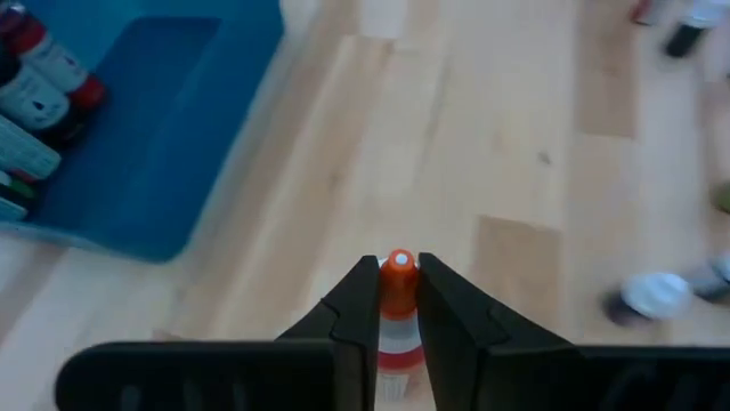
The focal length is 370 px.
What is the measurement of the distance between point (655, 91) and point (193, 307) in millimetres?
333

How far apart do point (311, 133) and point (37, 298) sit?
0.210 metres

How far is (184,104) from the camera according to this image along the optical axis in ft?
0.681

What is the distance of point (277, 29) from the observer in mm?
308

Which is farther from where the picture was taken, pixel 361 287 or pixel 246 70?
pixel 246 70

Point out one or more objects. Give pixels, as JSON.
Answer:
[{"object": "teal tray", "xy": [149, 137]}]

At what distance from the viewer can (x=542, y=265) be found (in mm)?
207

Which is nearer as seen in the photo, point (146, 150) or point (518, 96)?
point (518, 96)

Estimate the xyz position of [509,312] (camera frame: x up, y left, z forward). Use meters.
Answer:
(-0.019, -0.027, 0.069)

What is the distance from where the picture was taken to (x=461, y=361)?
67mm

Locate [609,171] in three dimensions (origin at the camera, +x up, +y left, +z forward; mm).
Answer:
(23, -150, 227)

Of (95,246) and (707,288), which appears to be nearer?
(707,288)

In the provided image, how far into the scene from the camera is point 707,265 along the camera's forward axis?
0.602 ft

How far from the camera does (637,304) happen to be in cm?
16.4

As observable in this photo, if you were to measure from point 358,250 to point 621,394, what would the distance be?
19.2cm

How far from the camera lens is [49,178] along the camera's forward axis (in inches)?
11.03

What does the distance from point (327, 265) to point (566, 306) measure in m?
0.134

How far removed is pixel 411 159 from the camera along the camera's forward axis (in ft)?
0.819
